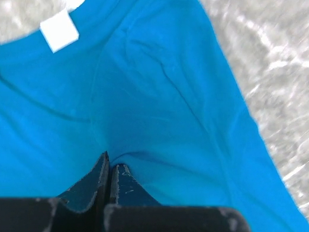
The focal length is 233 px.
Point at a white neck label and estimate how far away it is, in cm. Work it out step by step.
Location: (59, 30)
Edges: (45, 38), (73, 23)
Size in pixels = √((73 - 45)² + (38 - 23)²) = 32 px
Real size ≈ 2.9 cm
Distance = focal length × real size / size in pixels = 233 × 2.9 / 32 = 21.1 cm
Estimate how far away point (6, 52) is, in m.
0.207
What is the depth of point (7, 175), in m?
0.249
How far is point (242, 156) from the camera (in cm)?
27.1
